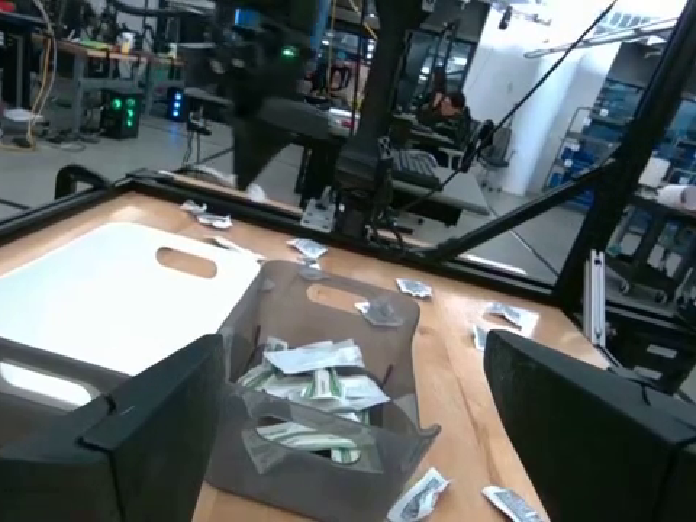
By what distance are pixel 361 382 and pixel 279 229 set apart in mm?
428

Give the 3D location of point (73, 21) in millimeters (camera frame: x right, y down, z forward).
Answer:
(-2194, -1921, 3562)

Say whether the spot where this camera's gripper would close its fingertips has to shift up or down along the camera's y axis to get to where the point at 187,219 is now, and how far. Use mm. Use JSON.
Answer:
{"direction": "up", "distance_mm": 82}

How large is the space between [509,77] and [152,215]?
4.176m

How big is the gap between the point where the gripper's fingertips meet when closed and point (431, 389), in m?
0.352

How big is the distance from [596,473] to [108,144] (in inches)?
177.37

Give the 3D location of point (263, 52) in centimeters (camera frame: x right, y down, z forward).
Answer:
(-7.3, -17.8, 39.8)

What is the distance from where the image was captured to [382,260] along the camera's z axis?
756 mm

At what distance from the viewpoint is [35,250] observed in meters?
0.462

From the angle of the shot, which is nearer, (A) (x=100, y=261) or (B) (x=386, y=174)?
(A) (x=100, y=261)

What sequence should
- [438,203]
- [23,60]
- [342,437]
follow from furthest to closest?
[23,60] > [438,203] > [342,437]

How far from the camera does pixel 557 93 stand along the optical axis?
13.509ft

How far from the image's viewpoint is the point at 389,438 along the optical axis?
23.5cm

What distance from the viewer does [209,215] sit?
71.7 cm

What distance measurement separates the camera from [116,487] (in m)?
0.057

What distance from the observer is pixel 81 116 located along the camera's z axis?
374.9cm

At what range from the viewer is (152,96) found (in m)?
4.627

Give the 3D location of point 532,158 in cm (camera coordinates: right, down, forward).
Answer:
(161.1, -89.8, 426.4)

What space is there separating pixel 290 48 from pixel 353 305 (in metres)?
0.232

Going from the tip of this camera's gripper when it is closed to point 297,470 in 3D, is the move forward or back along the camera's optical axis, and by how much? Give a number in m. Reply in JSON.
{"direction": "forward", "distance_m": 0.143}

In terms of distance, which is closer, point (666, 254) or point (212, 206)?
point (212, 206)

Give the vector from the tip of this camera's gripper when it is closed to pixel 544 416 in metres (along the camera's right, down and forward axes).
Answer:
(0.034, 0.007, -0.024)

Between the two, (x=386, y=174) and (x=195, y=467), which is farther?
(x=386, y=174)

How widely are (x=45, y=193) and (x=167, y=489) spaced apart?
3.076 metres

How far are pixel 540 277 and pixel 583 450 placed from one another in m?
0.812

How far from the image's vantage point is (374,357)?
42.9cm

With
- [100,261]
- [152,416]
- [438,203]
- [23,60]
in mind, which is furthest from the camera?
[23,60]
